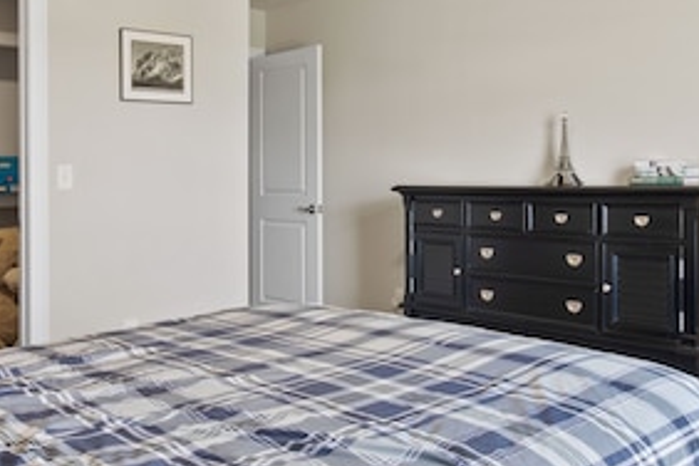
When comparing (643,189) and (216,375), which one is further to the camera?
(643,189)

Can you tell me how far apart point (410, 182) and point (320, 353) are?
3.26 meters

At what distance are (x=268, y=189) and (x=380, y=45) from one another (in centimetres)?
118

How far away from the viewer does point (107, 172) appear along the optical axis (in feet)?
13.5

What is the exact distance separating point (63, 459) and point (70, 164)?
116 inches

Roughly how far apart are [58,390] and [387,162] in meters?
3.79

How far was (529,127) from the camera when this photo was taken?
14.7 ft

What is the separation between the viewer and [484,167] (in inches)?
185

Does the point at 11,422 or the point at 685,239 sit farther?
the point at 685,239

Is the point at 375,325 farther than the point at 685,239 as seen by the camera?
No

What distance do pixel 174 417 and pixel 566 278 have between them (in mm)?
2612

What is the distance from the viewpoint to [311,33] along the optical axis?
580cm

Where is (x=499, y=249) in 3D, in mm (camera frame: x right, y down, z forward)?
(697, 79, 3999)

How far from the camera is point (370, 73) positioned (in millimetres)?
5392

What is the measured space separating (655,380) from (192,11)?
11.3 ft

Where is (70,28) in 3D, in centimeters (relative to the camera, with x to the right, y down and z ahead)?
(-130, -95, 399)

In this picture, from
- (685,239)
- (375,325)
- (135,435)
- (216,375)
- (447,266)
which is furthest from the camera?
(447,266)

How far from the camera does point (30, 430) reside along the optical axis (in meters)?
1.40

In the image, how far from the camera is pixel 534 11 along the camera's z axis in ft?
14.6

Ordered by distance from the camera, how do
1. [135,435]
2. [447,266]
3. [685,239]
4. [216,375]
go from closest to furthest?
1. [135,435]
2. [216,375]
3. [685,239]
4. [447,266]

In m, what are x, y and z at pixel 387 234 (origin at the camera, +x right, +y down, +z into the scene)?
(0.24, 0.01, 5.34)

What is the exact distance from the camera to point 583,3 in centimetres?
424

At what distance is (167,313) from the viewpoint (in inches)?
172
